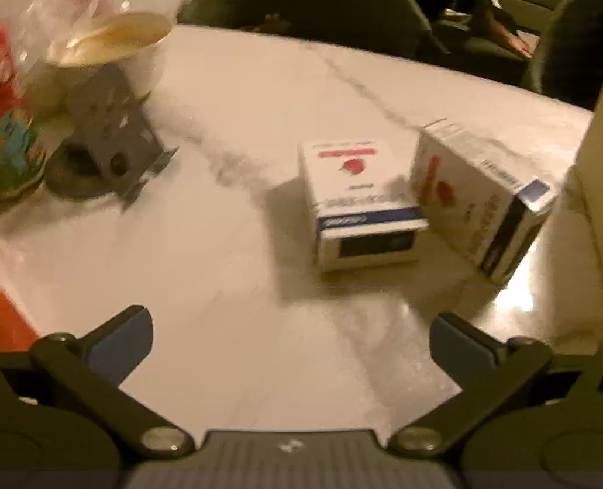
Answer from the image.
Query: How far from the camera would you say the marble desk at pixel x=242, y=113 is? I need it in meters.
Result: 0.348m or so.
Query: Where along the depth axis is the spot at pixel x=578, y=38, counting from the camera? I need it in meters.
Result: Depth: 0.606m.
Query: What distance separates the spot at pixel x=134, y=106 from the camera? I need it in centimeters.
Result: Its depth is about 27.8cm.
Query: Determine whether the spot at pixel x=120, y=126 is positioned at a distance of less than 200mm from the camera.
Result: no
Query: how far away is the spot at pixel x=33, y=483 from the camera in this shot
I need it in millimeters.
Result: 47mm or so.
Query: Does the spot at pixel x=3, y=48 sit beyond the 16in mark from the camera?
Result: no
